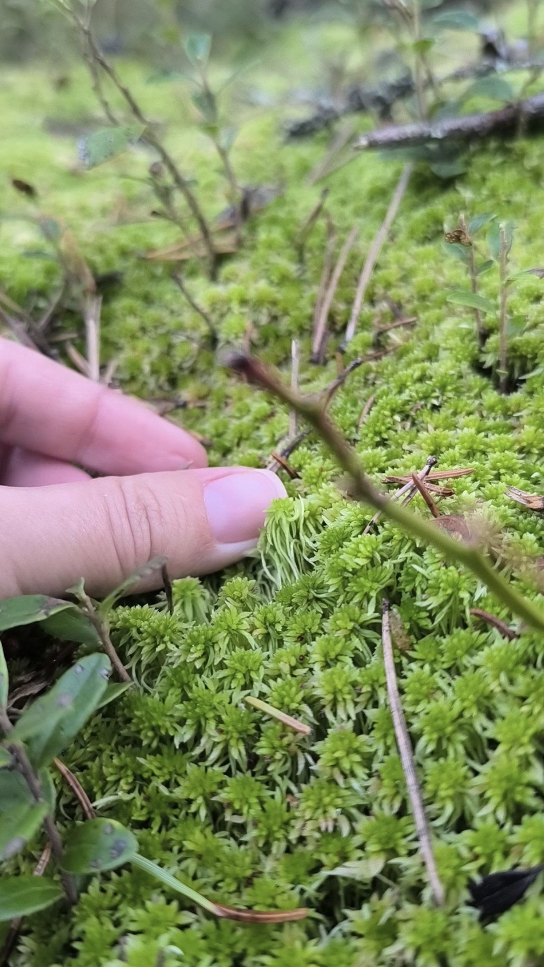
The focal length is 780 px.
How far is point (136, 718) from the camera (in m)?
0.12
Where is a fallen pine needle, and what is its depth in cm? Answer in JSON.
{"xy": [408, 760], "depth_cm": 10.7}
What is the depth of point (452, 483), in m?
0.13
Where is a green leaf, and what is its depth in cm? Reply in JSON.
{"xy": [81, 706], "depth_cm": 10.5}
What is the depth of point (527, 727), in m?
0.10
